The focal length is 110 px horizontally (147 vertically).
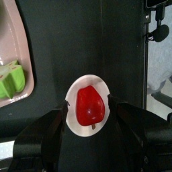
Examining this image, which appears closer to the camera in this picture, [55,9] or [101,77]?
[55,9]

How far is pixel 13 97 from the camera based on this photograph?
0.164 m

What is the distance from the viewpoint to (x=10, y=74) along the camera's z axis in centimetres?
13.9

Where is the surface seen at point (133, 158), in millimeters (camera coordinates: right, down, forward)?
(45, 51, 99)

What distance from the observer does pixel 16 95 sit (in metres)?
0.164

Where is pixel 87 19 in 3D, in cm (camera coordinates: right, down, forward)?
(0.1, -9.1, 19.0)

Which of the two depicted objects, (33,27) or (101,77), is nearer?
(33,27)

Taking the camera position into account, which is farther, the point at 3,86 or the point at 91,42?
the point at 91,42

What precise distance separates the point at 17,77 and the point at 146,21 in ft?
0.862

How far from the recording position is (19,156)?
2.68 inches

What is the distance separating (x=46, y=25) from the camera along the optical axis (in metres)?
0.171

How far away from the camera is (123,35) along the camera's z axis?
8.61 inches

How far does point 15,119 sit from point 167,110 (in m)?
0.741

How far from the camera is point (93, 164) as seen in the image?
25.5cm

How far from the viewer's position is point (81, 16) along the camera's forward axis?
0.609 ft

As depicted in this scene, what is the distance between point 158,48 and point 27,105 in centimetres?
46.3
